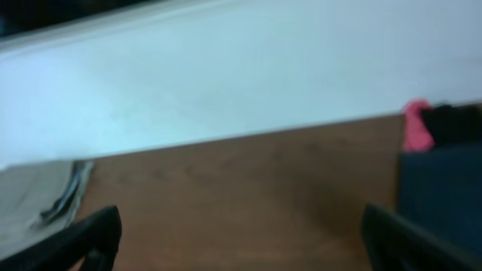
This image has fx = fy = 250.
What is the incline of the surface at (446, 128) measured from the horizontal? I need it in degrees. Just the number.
9
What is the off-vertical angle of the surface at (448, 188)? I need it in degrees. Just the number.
82
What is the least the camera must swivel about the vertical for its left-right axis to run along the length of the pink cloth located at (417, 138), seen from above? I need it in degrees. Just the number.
65
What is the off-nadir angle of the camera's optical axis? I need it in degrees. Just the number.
48
